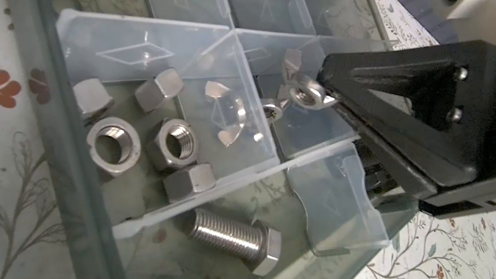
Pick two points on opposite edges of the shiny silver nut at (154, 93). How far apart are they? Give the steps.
True size: about 2.3 cm
Edges: (138, 103), (180, 77)
Apparent size = sqrt((180 - 138)^2 + (103 - 77)^2) = 49 px
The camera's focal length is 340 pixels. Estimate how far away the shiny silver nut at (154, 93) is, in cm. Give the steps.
Depth = focal length * true size / apparent size = 340 * 2.3 / 49 = 16.0 cm
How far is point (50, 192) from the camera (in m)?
0.138
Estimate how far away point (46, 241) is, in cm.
13.2
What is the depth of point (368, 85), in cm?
17.3
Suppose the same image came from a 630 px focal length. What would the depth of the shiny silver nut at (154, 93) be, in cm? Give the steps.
Depth = focal length * true size / apparent size = 630 * 2.3 / 49 = 29.6 cm
